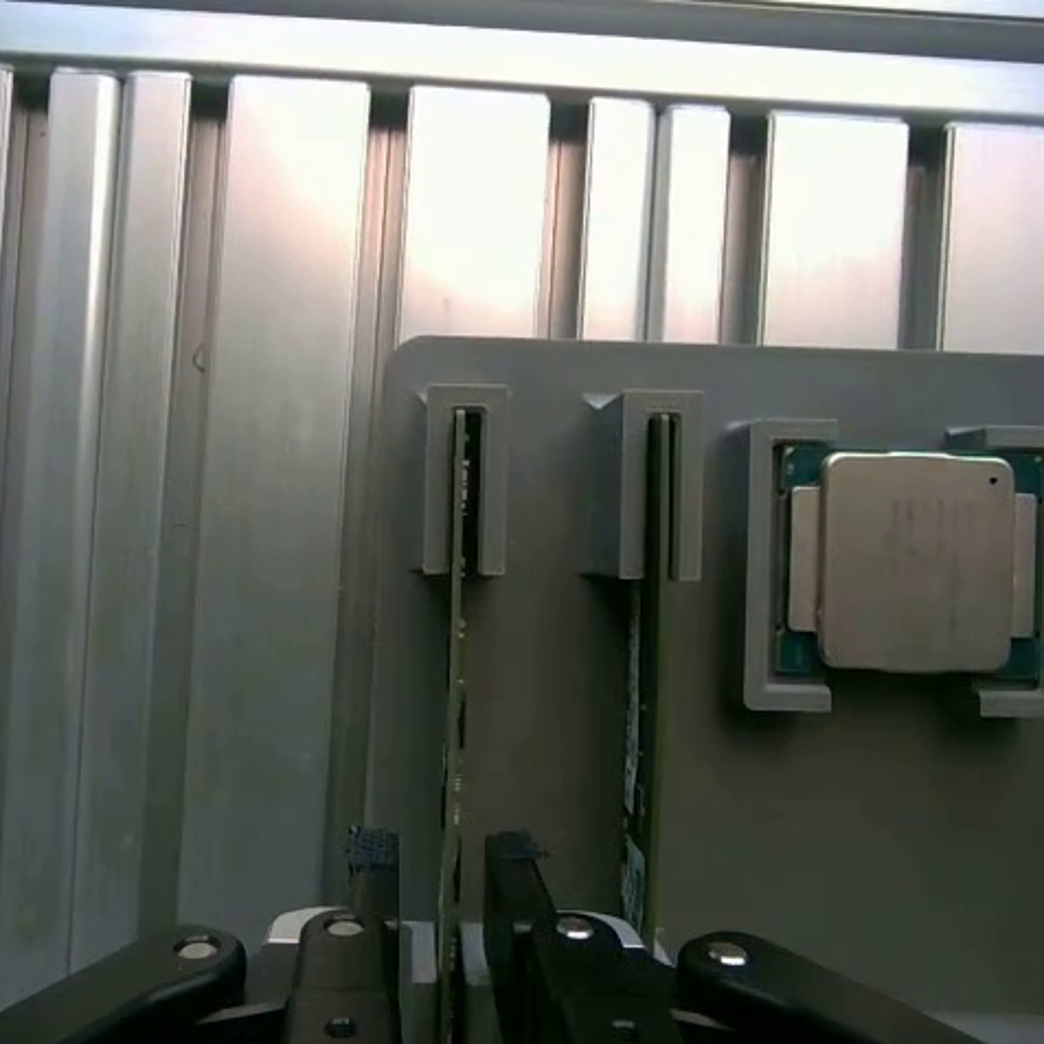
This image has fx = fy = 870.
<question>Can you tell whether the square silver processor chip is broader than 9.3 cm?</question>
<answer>no</answer>
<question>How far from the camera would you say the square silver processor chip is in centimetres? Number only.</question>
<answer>16.8</answer>
